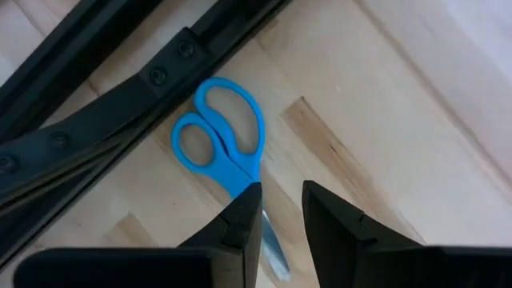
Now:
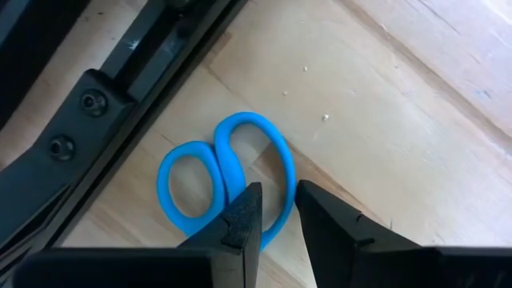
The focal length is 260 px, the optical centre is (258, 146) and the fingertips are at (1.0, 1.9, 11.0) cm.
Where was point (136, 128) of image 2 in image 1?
[202, 74]
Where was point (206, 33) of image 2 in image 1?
[263, 16]
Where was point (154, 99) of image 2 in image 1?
[221, 55]
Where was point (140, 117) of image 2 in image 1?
[209, 66]
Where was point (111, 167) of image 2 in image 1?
[177, 101]
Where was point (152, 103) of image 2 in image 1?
[219, 58]
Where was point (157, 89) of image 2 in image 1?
[225, 48]
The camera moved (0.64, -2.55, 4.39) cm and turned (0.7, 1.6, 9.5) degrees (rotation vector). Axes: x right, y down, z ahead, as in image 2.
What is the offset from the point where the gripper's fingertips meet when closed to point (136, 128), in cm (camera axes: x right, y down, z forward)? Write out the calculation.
In image 1: (202, 74)
Lens distortion: small
With the camera's turn undone = (202, 74) rotated by (-0.7, -1.6, -9.5) degrees = (184, 88)
Parallax in x = 184 − 136 = 48 px
Pixels from centre = 184 − 258 = -74 px
Depth = (focal length × move right − pixels from centre × move ahead) / parallax = (260 × 0.64 − (-74) × 4.39) / 48 = (166.4 − (-324.86)) / 48 = 491.26 / 48 = 10.2 cm
Right of the camera = (x − centre x) × depth / focal length = (136 − 258) × 10.2 / 260 = -4.8 cm
Down from the camera = (y − centre y) × depth / focal length = (128 − 146) × 10.2 / 260 = -0.7 cm
Offset = (right, down, depth) − fingertips = (-4.8, -0.7, 10.2) − (1.0, 1.9, 11.0) = (-5.8, -2.6, -0.8) cm
Is that point where the fingertips would close? no
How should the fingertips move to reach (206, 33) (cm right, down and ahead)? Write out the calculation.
In image 1: (263, 16)
Lens distortion: small
With the camera's turn undone = (263, 16) rotated by (-0.7, -1.6, -9.5) degrees = (235, 21)
Parallax in x = 235 − 206 = 29 px
Pixels from centre = 235 − 258 = -23 px
Depth = (focal length × move right − pixels from centre × move ahead) / parallax = (260 × 0.64 − (-23) × 4.39) / 29 = (166.4 − (-100.97)) / 29 = 267.37 / 29 = 9.2 cm
Right of the camera = (x − centre x) × depth / focal length = (206 − 258) × 9.2 / 260 = -1.8 cm
Down from the camera = (y − centre y) × depth / focal length = (33 − 146) × 9.2 / 260 = -4.0 cm
Offset = (right, down, depth) − fingertips = (-1.8, -4.0, 9.2) − (1.0, 1.9, 11.0) = (-2.8, -5.9, -1.8) cm
Is that point where the fingertips would close? no
